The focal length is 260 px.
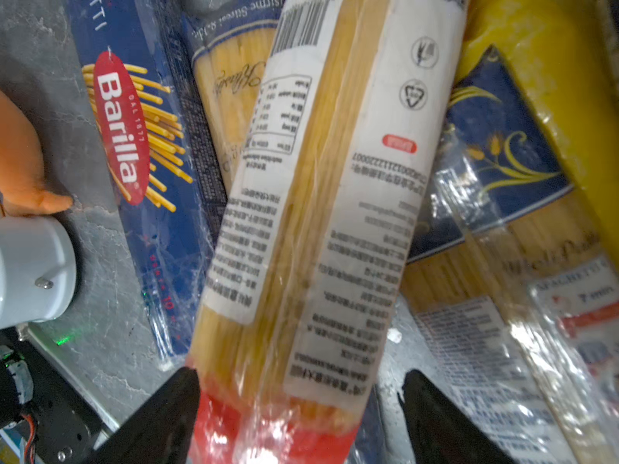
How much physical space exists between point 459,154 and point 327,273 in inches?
2.80

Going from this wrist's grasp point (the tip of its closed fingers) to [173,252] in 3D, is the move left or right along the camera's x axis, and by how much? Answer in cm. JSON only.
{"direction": "left", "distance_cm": 6.8}

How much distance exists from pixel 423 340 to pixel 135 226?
17.3cm

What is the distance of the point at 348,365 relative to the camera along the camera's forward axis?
0.10 meters

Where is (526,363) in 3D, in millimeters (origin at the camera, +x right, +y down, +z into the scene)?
(89, 50, 110)

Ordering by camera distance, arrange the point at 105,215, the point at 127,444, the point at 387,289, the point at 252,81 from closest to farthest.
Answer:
the point at 127,444, the point at 387,289, the point at 252,81, the point at 105,215

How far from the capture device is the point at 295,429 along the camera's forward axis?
0.316 ft

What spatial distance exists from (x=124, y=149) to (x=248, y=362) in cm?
12.7

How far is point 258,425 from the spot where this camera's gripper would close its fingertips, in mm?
23

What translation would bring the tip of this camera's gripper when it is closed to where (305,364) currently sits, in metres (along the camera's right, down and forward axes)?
(0.002, -0.004, 0.004)

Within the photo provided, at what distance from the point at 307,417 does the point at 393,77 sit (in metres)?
0.12

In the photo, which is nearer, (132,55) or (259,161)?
(259,161)

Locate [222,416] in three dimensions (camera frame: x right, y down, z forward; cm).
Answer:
(-3.3, 6.6, 9.8)

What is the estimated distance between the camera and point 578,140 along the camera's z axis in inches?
4.10

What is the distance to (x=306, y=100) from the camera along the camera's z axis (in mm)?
99

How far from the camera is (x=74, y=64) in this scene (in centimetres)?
20.4

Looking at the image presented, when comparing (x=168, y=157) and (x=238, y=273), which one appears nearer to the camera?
(x=238, y=273)

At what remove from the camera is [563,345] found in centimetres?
10.3

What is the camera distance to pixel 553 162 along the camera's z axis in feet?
0.34

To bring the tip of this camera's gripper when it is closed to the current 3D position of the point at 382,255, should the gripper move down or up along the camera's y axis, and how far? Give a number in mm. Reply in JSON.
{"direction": "up", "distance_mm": 42}

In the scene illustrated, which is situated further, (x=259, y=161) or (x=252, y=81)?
(x=252, y=81)

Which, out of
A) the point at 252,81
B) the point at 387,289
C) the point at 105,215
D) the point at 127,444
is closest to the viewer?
the point at 127,444

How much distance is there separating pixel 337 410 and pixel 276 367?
0.03m

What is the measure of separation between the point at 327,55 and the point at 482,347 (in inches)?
5.21

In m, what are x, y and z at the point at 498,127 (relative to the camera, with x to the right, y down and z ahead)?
(0.075, -0.039, 0.105)

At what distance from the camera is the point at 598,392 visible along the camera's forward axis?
0.10 metres

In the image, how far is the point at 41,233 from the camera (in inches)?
7.76
